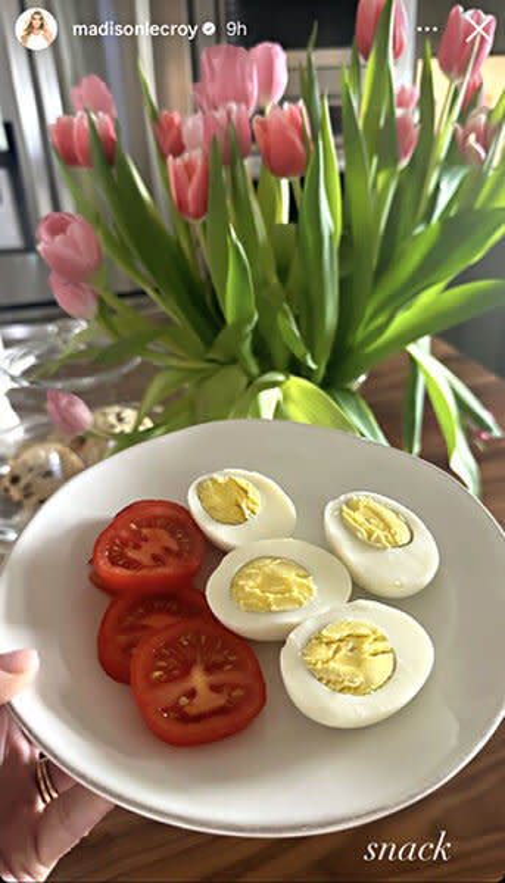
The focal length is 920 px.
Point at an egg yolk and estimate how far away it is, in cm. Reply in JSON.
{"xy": [351, 658], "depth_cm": 34.9}
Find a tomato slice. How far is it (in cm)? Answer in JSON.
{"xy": [196, 683], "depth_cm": 34.1}
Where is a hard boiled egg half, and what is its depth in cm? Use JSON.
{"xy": [355, 664], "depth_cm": 34.7}
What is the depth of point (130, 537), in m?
0.384
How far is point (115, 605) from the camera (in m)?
0.366
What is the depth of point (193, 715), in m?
0.327
